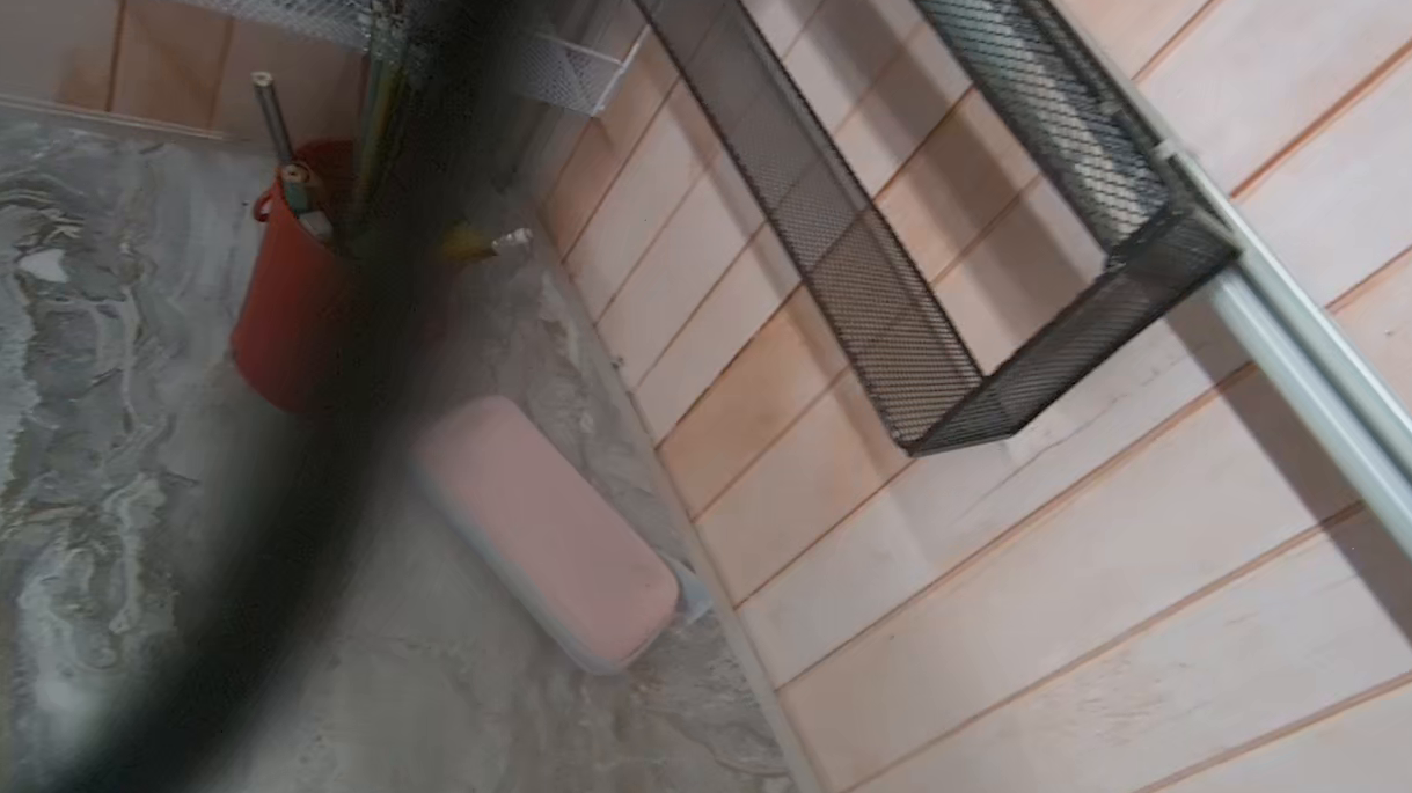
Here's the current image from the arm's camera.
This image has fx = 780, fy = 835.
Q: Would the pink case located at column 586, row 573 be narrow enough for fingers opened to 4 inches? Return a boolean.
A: true
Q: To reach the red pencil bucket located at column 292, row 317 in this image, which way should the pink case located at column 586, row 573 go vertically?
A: up
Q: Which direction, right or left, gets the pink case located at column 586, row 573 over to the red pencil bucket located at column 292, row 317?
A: left
